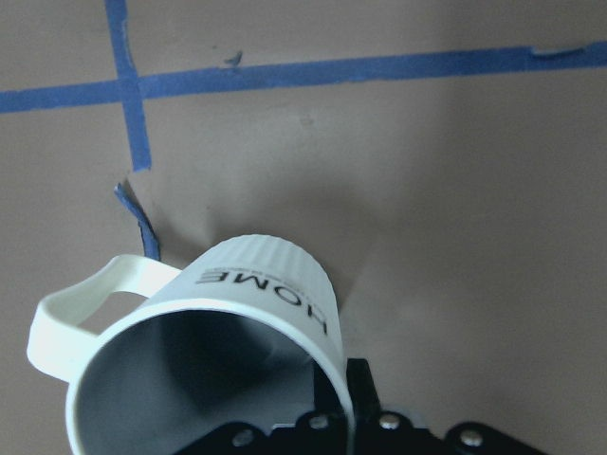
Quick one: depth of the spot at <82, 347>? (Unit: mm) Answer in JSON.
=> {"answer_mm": 141}
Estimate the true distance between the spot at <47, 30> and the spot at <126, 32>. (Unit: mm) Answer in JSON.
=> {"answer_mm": 38}
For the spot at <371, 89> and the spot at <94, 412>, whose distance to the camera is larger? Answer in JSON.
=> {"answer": "spot at <371, 89>"}
